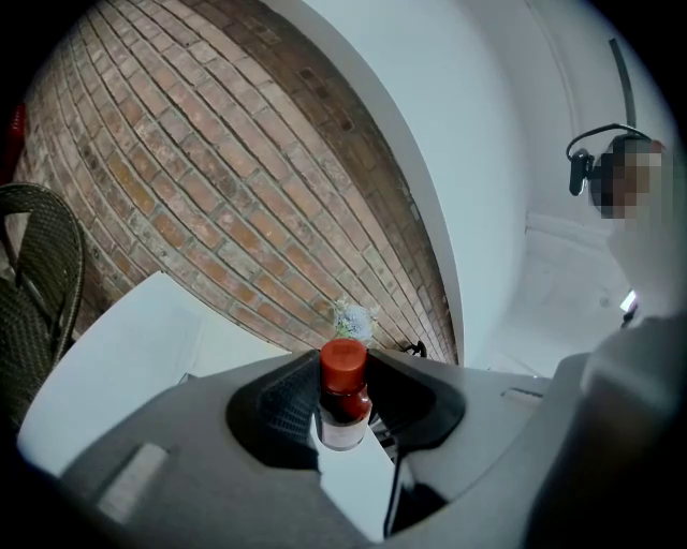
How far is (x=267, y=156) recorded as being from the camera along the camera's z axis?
0.32 m

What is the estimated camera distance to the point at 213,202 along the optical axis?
30.3cm

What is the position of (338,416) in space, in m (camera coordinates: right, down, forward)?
(-0.003, 0.104, 0.093)

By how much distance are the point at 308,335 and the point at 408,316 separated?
51.0 centimetres

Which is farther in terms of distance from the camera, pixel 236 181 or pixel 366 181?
pixel 366 181

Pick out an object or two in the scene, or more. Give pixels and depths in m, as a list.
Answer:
- bottle (344, 400): 0.089 m

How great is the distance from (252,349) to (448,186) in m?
0.67

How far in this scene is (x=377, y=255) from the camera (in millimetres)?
561

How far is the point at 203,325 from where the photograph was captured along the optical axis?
0.767 feet

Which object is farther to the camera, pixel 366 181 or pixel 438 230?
pixel 438 230

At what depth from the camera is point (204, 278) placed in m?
0.35

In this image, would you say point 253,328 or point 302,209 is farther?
point 253,328

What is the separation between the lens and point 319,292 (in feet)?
1.67

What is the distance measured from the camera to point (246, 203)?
1.113ft

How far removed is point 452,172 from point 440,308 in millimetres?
792

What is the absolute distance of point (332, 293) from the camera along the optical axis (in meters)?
0.53

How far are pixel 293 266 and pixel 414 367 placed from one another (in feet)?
1.38

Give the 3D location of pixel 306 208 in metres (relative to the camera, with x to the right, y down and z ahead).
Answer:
(-0.097, -0.170, 0.407)
